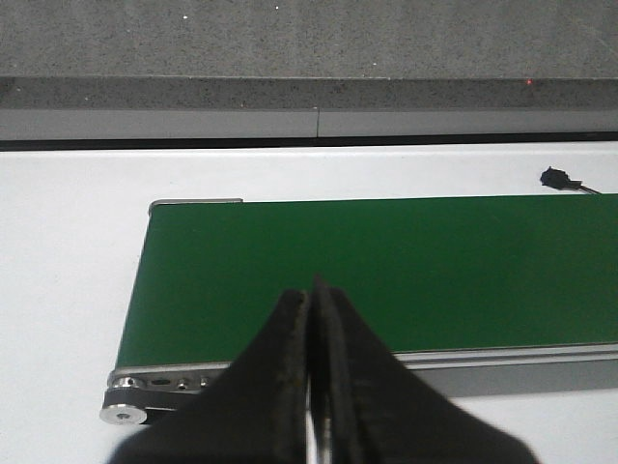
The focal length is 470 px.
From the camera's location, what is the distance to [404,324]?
33.2 cm

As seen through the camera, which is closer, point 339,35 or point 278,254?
point 278,254

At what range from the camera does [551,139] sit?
61.3cm

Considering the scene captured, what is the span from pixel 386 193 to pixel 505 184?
0.463ft

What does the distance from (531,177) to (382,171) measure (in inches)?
6.85

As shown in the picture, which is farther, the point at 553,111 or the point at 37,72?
the point at 553,111

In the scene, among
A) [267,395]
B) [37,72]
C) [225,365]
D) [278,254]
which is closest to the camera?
[267,395]

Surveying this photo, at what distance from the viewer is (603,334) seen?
0.33 meters

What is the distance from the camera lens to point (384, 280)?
0.36 m

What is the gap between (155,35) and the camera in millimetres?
574

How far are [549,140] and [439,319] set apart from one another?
0.39 m

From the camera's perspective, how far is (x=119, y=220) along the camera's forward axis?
0.48 meters

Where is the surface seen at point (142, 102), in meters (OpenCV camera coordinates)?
(-0.187, -0.120, 0.531)

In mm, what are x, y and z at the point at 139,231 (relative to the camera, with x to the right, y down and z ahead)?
(-170, 21, 475)

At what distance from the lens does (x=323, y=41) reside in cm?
58.4

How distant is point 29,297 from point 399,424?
1.428 feet

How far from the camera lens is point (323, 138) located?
23.35 inches

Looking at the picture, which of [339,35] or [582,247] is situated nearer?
[582,247]

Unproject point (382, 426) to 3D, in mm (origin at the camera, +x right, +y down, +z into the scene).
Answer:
(10, 28, 62)

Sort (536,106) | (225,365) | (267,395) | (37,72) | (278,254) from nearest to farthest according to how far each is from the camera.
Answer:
1. (267,395)
2. (225,365)
3. (278,254)
4. (37,72)
5. (536,106)

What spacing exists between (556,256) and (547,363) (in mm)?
91

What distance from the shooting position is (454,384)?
371 millimetres

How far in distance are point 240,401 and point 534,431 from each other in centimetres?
35.7
